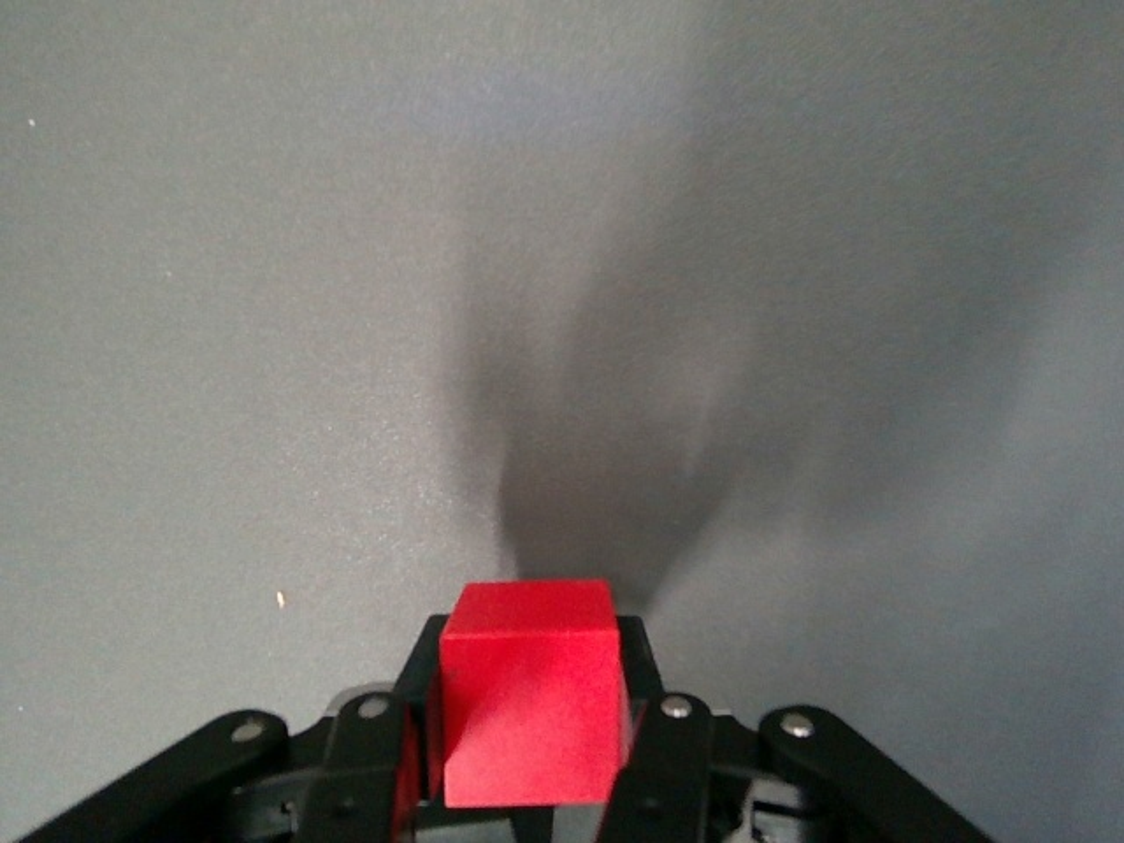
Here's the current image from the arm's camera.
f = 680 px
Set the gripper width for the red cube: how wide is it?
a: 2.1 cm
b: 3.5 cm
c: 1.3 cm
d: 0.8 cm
b
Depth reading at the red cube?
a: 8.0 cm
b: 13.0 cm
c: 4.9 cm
b
